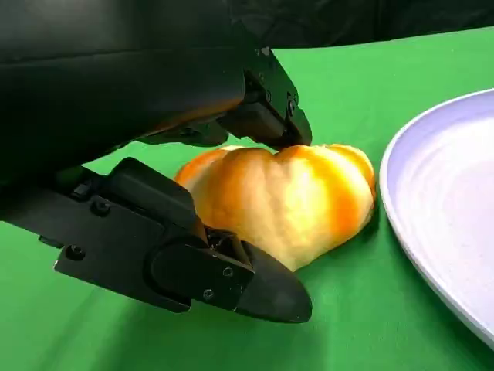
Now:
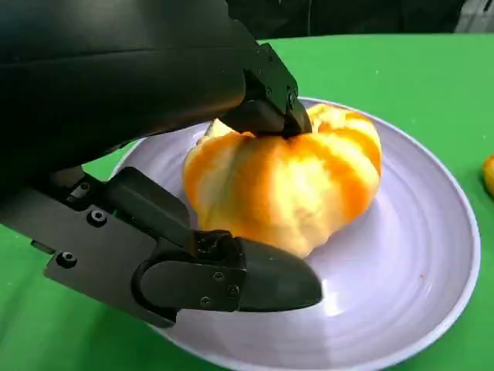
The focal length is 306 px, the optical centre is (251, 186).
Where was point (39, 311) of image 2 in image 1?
[322, 326]
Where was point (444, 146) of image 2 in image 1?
out of view
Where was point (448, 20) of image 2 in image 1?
out of view
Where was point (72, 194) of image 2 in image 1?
on the gripper
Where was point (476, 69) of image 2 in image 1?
out of view
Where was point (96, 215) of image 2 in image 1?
on the gripper
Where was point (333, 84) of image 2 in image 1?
out of view
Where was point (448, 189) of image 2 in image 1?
out of view
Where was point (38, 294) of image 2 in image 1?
[315, 305]
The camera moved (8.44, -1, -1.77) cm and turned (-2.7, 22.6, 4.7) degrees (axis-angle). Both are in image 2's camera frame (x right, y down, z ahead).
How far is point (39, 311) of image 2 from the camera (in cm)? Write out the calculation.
In image 1: (322, 326)
Lens distortion: small
With the camera's turn undone = (322, 326) rotated by (2.7, -22.6, -4.7) degrees = (210, 305)
Shift in x = 210 - 39 = 171 px
Pixels from centre = 210 - 251 = -41 px
Depth = (focal length * move right - pixels from centre * move ahead) / shift = (306 * 8.44 - (-41) * (-1.77)) / 171 = (2582.64 - 72.57) / 171 = 2510.07 / 171 = 14.7 cm
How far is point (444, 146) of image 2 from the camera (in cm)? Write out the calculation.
In image 1: out of view, so can't triangulate
Depth by eye: about 23.6 cm
